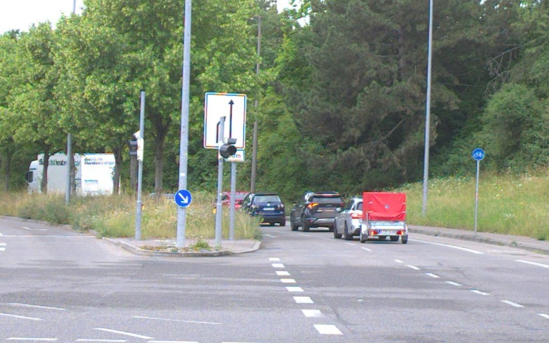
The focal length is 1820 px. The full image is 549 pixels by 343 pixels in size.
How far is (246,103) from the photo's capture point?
53560 mm

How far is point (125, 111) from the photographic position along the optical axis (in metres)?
61.3

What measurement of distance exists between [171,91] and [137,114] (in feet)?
4.77

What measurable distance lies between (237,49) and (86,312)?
4079 centimetres

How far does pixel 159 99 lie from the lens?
52.3 metres

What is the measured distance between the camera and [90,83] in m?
64.5

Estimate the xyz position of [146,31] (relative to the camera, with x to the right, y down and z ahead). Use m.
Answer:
(-4.39, -4.78, 62.84)

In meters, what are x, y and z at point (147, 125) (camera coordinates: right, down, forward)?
(-4.26, -1.53, 61.16)

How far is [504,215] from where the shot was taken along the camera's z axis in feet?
228

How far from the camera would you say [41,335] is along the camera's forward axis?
732 inches

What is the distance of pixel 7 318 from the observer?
21.0 m

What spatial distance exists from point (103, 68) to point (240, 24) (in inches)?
193

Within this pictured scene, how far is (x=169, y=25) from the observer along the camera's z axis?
6283 cm

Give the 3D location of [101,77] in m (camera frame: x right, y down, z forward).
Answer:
(-5.85, -3.16, 61.59)

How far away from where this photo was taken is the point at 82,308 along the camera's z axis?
76.5 ft

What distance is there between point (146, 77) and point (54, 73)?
57.4 ft

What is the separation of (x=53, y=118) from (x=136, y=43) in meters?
18.1
